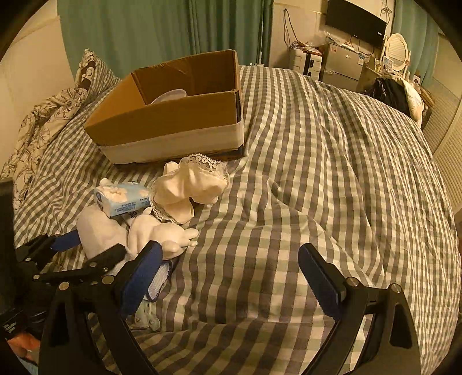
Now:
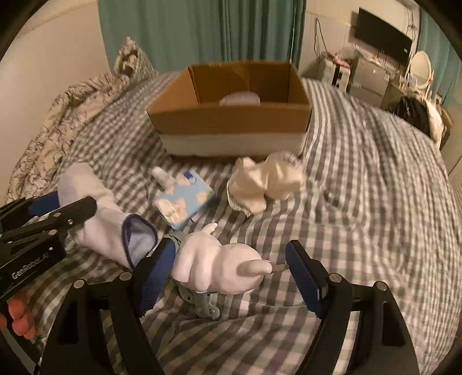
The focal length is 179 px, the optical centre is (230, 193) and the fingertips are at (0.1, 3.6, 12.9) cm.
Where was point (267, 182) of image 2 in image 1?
[183, 189]
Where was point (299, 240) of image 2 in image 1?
[227, 248]
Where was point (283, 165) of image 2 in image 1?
[196, 169]
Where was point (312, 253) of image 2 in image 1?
[243, 264]
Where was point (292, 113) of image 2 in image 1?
[219, 102]
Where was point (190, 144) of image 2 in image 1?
[126, 152]
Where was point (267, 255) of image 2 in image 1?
[194, 267]
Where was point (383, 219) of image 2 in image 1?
[350, 211]
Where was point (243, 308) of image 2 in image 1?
[178, 321]
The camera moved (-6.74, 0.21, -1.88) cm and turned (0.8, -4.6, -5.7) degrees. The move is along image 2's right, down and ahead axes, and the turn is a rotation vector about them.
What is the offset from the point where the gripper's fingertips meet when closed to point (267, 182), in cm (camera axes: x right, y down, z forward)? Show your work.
In image 1: (183, 189)
Lens distortion: small
Corrected for the turn = (183, 189) rotated by (-0.8, 4.6, 5.7) degrees = (199, 188)
Disparity in x = 199 - 267 = -68 px
Pixels from centre = 199 - 230 = -31 px
Depth = (focal length * move right - pixels from centre * move ahead) / disparity = (179 * (-6.74) - (-31) * (-1.88)) / (-68) = (-1206.46 - 58.28) / (-68) = -1264.74 / (-68) = 18.6 cm
Right of the camera = (x - centre x) * depth / focal length = (267 - 230) * 18.6 / 179 = 3.8 cm
Down from the camera = (y - centre y) * depth / focal length = (182 - 193) * 18.6 / 179 = -1.1 cm
From the fingertips = (right, down, depth) - fingertips = (3.8, -1.1, 18.6) - (0.1, 3.6, 12.9) = (3.7, -4.7, 5.7) cm
If I closed now, would that point be between the fingertips? no
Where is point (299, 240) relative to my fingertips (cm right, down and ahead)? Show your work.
In image 1: (227, 248)
Lens distortion: too large to triangulate
Depth ~ 17.6 cm
Right of the camera ~ 7.3 cm
Down from the camera ~ 5.0 cm
From the fingertips = (right, down, depth) - fingertips = (7.3, 5.0, 17.6) - (0.1, 3.6, 12.9) = (7.2, 1.4, 4.7) cm
If I closed now, would that point be between the fingertips? no
